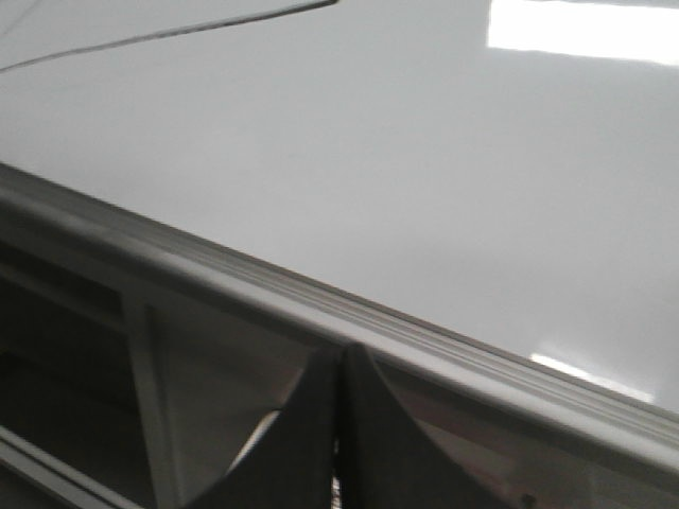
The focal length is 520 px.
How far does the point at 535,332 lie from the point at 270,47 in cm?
16.7

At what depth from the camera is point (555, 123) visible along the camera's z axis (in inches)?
7.82

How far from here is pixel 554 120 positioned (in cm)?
19.9

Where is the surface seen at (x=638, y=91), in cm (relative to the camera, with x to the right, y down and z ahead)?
(10.8, -5.6, 19.3)

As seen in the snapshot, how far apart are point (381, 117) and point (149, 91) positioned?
11.7 cm

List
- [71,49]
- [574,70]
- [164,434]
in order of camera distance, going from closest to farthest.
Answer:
1. [574,70]
2. [71,49]
3. [164,434]

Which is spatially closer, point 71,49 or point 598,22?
point 598,22

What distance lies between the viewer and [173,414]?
387mm

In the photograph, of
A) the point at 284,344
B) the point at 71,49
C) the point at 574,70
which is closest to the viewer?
the point at 574,70

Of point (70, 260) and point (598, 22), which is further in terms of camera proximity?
point (70, 260)

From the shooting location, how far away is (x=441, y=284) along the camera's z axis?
0.20m

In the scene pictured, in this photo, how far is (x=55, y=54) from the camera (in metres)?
0.27

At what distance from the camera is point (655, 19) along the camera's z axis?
0.20m

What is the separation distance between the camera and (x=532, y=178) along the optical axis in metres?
0.20

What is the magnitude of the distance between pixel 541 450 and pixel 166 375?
0.843ft

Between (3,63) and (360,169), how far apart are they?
0.21 meters

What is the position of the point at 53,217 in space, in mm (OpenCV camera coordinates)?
(-139, -12, 252)

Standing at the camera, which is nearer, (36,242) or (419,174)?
(419,174)

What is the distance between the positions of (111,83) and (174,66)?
0.115 feet

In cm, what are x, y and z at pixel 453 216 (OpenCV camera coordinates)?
(4.3, -1.0, 20.3)

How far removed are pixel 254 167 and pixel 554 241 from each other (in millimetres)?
128

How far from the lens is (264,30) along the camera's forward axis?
0.24m

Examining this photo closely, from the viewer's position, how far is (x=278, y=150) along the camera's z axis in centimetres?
22.8
